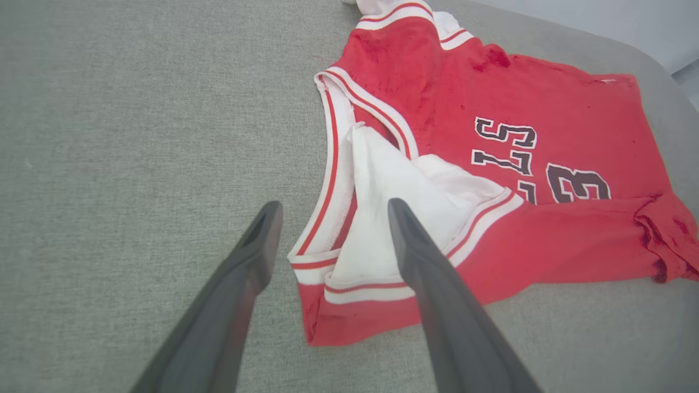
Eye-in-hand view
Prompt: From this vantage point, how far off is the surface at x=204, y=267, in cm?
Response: approximately 15.6 centimeters

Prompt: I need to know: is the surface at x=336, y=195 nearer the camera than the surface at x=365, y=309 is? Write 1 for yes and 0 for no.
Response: 0

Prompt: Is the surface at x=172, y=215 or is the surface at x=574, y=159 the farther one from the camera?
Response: the surface at x=574, y=159

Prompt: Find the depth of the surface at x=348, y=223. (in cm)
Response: approximately 17.9 centimeters

